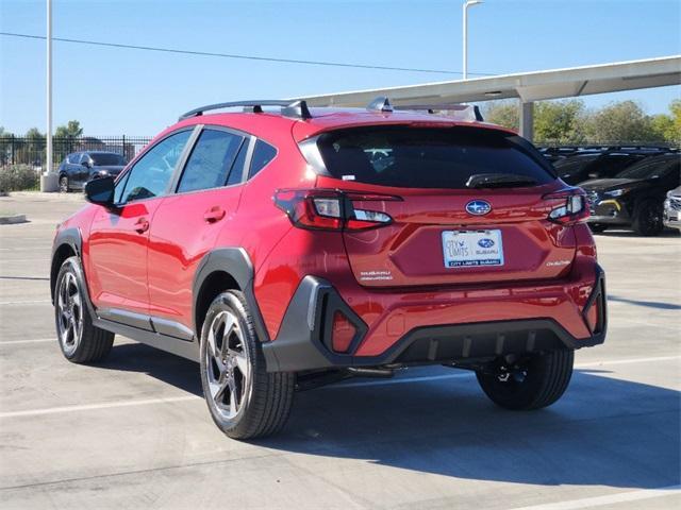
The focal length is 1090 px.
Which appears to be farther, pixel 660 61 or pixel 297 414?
pixel 660 61

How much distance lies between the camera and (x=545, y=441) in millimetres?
5852

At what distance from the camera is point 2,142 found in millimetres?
48625

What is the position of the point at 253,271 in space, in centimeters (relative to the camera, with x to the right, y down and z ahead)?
(-44, 8, 553)

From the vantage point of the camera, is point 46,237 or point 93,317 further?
point 46,237

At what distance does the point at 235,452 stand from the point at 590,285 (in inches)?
80.9

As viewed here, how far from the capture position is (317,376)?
5.88 m

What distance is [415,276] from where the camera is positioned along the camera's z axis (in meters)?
5.36

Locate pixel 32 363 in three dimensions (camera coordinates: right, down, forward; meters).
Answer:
(-2.25, 0.80, 7.99)

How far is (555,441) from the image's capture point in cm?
584

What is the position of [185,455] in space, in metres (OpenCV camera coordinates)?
(-0.78, 1.01, 5.51)

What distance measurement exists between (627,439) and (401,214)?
1.81 m

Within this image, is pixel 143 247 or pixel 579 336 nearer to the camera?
pixel 579 336

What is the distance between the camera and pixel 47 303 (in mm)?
11391

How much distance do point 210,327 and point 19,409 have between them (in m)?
1.43

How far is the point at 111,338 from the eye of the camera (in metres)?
7.95

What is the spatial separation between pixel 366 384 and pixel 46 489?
2907mm

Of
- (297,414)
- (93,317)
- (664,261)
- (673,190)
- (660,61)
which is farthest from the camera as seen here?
(660,61)

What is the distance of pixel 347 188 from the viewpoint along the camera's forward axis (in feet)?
17.5

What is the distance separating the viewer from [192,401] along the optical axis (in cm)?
680

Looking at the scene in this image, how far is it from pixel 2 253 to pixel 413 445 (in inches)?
511

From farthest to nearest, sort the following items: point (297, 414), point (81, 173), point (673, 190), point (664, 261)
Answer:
point (81, 173)
point (673, 190)
point (664, 261)
point (297, 414)

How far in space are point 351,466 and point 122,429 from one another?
1.45 meters
